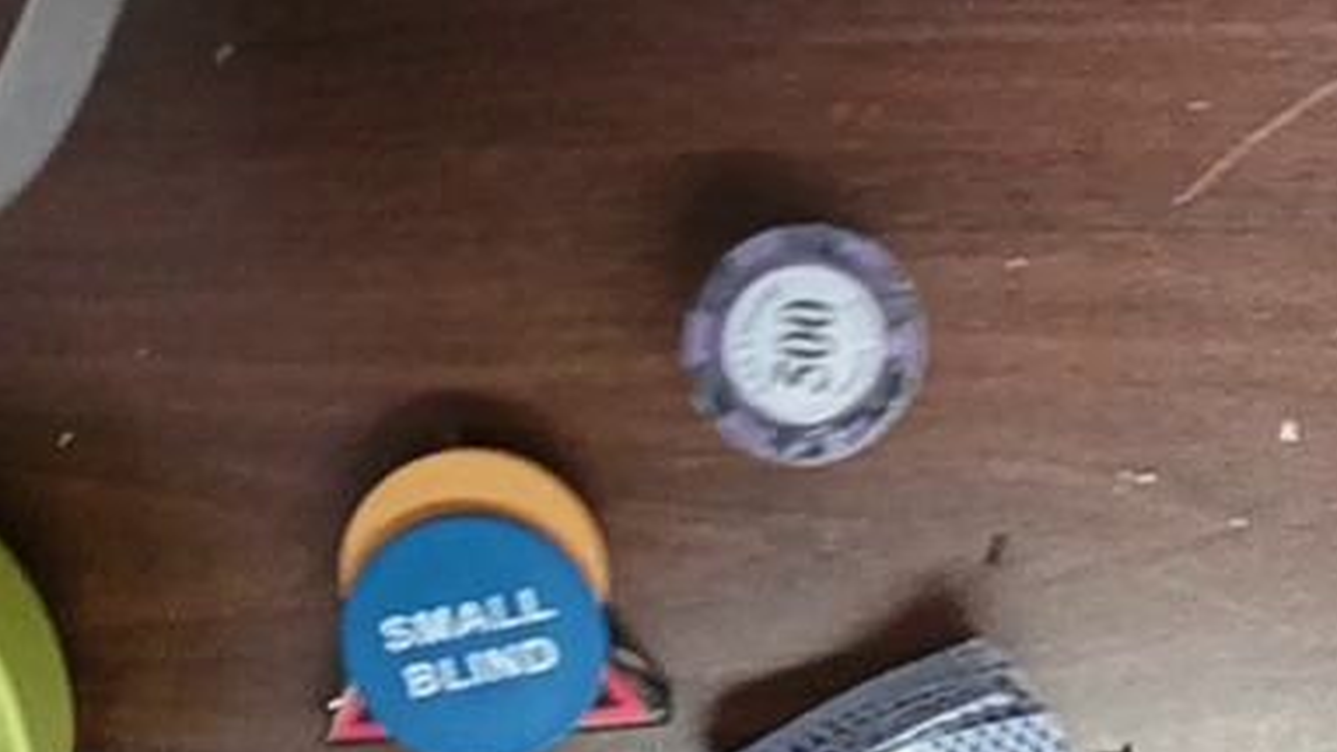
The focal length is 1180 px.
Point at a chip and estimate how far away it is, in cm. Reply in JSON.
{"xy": [799, 348], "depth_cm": 19.6}
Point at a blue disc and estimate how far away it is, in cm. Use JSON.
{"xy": [474, 641], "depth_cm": 20.2}
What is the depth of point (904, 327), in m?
0.194
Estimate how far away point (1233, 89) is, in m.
0.214
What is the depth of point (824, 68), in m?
0.219
